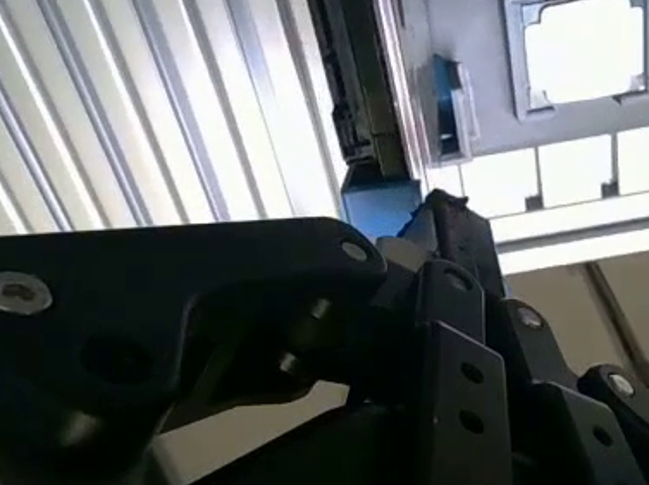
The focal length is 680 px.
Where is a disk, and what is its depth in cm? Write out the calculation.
Pixel: (369, 40)
Edges: (319, 45), (378, 31)
Apparent span = sqrt((378 - 319)^2 + (45 - 31)^2) = 61 px
Physical span: about 1.4 cm
Depth = focal length * physical span / apparent span = 680 * 1.4 / 61 = 15.6 cm
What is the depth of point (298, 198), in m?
0.346
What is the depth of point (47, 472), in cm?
6.6
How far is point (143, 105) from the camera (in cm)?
31.8
